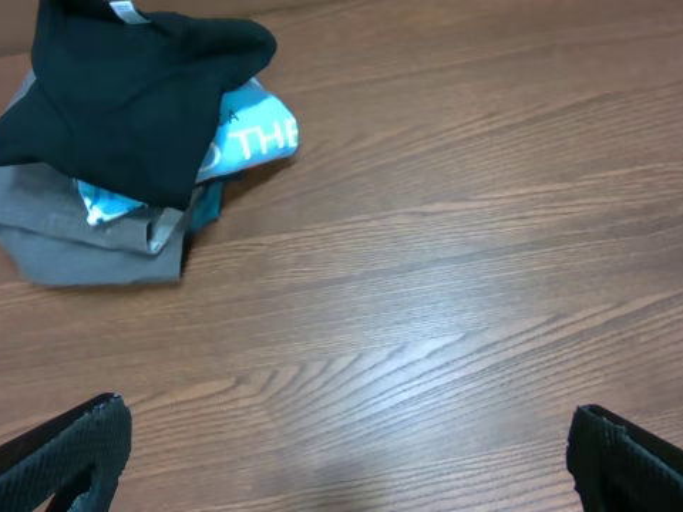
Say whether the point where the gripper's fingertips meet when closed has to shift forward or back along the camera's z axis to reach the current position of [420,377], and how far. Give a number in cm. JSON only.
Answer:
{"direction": "forward", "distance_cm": 39.6}

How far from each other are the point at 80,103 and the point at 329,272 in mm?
302

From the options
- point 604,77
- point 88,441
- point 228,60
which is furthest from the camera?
point 604,77

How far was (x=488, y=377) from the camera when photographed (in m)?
0.487

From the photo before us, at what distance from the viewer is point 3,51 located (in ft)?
2.317

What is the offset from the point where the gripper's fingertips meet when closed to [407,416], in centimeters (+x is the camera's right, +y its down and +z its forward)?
(6.7, 13.2, 38.2)

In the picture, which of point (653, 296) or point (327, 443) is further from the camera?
point (653, 296)

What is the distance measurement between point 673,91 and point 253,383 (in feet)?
2.201

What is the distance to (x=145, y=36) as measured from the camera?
0.475m

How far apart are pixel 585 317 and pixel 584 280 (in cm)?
4.4

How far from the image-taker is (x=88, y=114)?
43.7cm

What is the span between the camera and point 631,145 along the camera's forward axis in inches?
23.18

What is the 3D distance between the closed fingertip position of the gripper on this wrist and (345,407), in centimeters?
40.7

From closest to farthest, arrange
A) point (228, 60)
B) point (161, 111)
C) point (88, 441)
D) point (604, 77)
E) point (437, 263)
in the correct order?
point (88, 441), point (161, 111), point (228, 60), point (437, 263), point (604, 77)

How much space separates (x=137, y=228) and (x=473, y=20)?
0.559m

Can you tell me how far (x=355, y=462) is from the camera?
46.2 cm

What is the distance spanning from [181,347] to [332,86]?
15.72 inches

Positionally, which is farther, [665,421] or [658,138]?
[658,138]

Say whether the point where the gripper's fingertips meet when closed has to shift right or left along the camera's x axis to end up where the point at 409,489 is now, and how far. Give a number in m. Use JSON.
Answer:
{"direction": "right", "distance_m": 0.065}

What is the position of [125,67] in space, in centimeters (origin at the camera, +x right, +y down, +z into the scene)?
(-21.3, -18.6, 45.9)

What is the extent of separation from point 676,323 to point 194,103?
56.6cm

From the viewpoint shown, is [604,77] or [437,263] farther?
[604,77]

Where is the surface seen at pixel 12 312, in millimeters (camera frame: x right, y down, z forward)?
(-381, 65, 541)

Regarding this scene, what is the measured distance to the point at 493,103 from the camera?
62.4 centimetres

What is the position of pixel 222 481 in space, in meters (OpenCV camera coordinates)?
(-0.118, 0.225, 0.462)

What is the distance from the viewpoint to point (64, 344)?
1.716 feet

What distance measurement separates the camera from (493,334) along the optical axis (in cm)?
50.4
